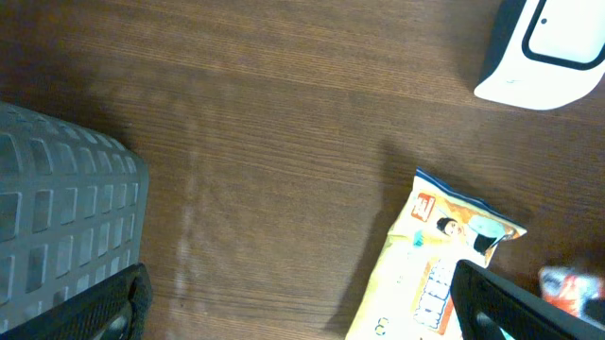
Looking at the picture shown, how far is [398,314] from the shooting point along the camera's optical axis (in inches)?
12.72

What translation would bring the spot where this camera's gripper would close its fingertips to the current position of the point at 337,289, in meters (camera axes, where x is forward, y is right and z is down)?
(0.253, 0.038, 0.101)

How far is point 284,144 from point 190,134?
11.0 centimetres

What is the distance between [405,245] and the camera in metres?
0.318

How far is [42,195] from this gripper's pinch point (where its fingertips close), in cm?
17.6

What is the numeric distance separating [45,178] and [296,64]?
0.838 ft

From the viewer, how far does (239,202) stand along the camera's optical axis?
0.353m

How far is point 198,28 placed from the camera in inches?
13.96

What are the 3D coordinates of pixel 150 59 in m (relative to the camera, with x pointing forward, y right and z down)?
(0.357, -0.180, -0.131)

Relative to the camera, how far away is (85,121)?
36.0cm

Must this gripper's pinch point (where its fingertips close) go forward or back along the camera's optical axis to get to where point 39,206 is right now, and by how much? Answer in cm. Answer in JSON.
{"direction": "forward", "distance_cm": 8.3}

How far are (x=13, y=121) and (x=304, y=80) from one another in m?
0.254

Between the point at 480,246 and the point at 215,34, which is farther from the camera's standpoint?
the point at 215,34

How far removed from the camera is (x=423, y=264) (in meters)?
0.317

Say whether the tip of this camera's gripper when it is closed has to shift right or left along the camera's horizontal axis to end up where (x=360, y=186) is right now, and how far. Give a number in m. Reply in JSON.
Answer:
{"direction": "right", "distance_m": 0.064}

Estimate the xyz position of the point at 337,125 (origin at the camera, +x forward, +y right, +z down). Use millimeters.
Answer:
(348, 38, -52)

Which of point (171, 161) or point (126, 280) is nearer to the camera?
point (126, 280)

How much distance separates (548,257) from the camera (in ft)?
1.111

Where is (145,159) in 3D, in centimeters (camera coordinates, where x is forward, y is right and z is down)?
(35.7, -18.6, -1.4)

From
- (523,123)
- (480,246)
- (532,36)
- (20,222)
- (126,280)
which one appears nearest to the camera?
(126,280)

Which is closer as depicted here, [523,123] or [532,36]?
[532,36]

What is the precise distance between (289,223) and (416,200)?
0.139 m

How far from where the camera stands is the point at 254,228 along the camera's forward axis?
1.155ft

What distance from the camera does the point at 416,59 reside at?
0.344m

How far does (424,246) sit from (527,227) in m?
0.129

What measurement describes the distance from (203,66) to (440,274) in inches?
13.63

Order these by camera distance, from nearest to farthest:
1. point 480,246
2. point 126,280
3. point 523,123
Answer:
1. point 126,280
2. point 480,246
3. point 523,123
